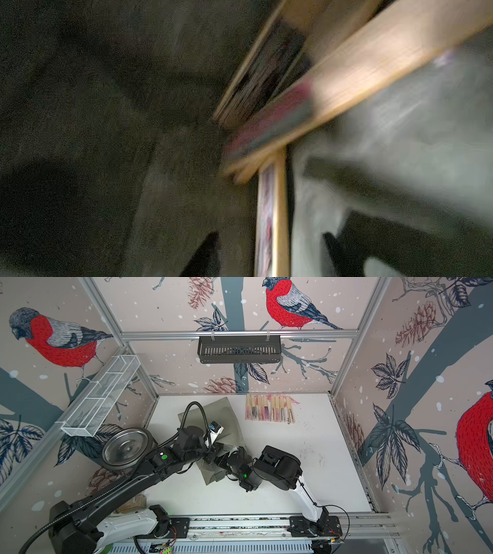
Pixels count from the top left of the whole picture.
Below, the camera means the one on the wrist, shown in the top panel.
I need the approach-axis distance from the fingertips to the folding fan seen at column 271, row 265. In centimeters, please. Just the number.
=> 2.1
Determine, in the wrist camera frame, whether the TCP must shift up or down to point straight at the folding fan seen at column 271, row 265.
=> down
